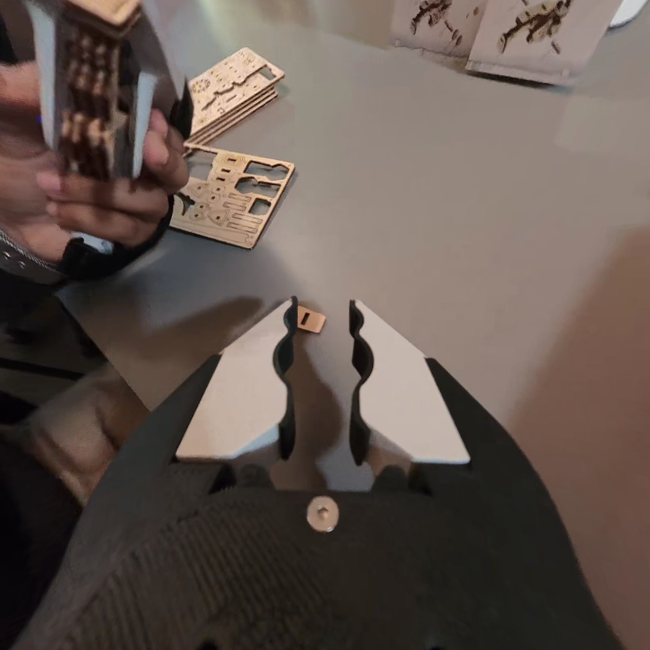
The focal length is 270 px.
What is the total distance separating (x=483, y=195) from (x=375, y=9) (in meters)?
0.306

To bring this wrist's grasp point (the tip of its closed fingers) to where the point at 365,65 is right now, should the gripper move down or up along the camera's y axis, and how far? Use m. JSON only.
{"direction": "up", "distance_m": 0.254}

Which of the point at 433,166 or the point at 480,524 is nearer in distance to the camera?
the point at 480,524

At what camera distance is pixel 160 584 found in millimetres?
42

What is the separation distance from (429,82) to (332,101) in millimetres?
92

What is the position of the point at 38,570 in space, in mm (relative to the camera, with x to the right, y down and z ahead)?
(-187, 160, 178)

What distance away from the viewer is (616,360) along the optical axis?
144 millimetres

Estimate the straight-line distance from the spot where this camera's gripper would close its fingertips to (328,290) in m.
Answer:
0.040

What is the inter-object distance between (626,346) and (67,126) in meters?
0.251

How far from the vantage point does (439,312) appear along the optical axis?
171 mm

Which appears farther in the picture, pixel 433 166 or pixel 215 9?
pixel 215 9

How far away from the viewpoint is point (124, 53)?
112 mm

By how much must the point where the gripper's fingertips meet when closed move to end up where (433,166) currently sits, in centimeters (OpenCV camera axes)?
(8.6, -11.2, 6.3)

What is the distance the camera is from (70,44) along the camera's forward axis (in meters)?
0.076

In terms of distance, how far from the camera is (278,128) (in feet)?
0.884

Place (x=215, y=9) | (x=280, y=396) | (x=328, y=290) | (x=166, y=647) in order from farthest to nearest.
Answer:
(x=215, y=9), (x=328, y=290), (x=280, y=396), (x=166, y=647)

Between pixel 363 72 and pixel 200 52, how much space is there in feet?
0.779

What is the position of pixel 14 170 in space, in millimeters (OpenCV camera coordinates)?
(-170, -85, 149)

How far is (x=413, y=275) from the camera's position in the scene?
0.184 meters

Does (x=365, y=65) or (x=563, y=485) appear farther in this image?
(x=365, y=65)

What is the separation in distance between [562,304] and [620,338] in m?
0.031

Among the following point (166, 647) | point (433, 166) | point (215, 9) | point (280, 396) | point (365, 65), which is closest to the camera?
point (166, 647)

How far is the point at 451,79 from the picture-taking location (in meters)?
0.250

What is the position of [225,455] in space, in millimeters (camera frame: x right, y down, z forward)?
(-23, 30, 63)

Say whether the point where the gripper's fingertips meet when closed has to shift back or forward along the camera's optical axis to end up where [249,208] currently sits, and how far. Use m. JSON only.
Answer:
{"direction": "forward", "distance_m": 0.076}

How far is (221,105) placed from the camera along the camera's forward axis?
0.281 meters

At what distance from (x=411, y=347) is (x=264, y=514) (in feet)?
0.227
